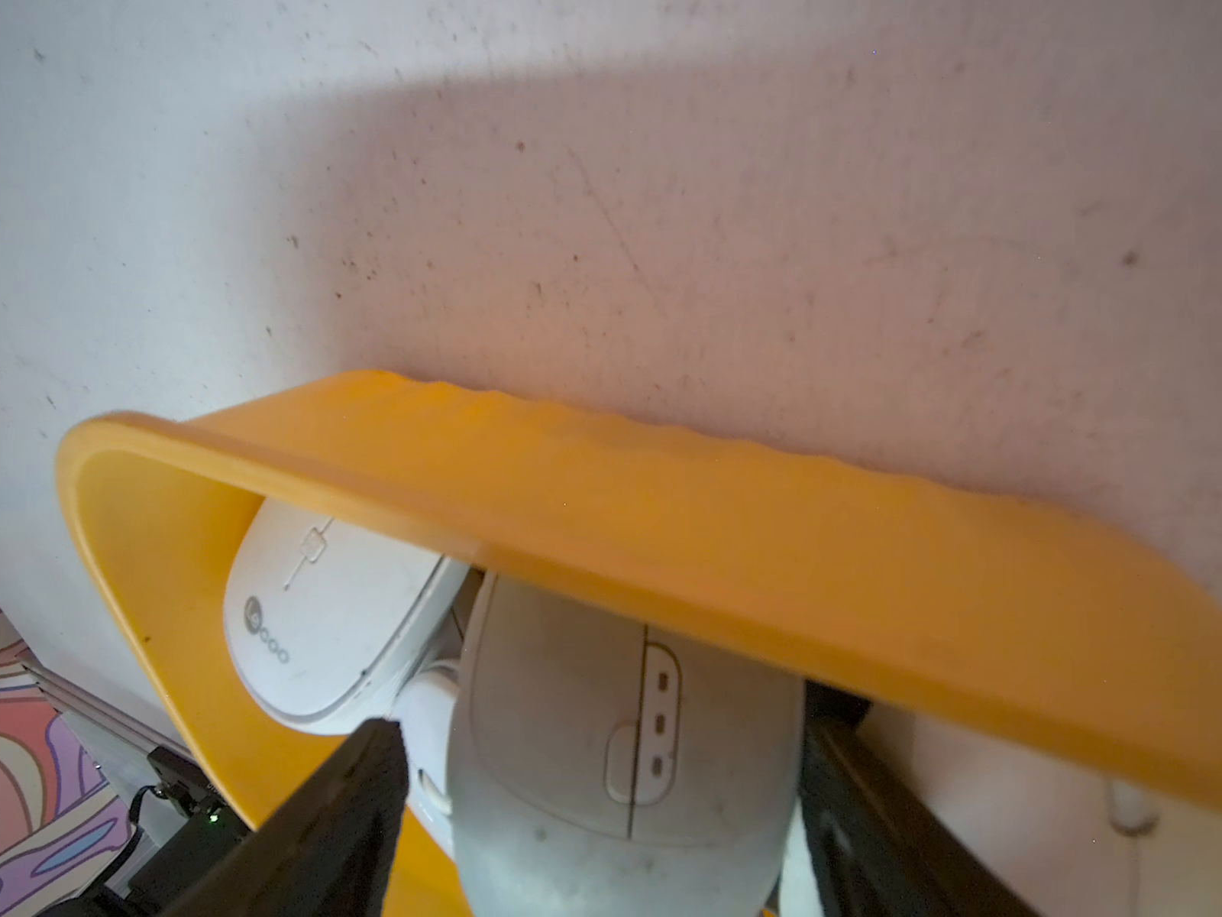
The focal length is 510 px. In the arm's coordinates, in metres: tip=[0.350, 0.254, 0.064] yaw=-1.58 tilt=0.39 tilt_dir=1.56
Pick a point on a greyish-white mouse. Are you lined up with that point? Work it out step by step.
Greyish-white mouse: pixel (617, 763)
Spot straight below the gripper: (624, 751)
Offset right in the picture ~ 0.002 m
Offset up in the picture ~ 0.008 m, ignoring height (the point only appears below the landing spot because of the viewpoint)
Picture right, in the arm's axes = (cos(yaw), sin(yaw)) = (cos(-1.58), sin(-1.58)) = (-0.009, -1.000)
Picture up, in the arm's axes = (-sin(yaw), cos(yaw)) = (1.000, -0.009)
Move = offset right * picture right + offset up * picture up = 0.002 * (-0.009, -1.000) + 0.008 * (1.000, -0.009) = (0.008, -0.002) m
Target = tip + move = (0.350, 0.254) + (0.008, -0.002) = (0.358, 0.252) m
Distance to move = sqrt(0.008**2 + (-0.002)**2) = 0.008 m
Lined up (within 0.02 m)? 0.008 < 0.02, so yes
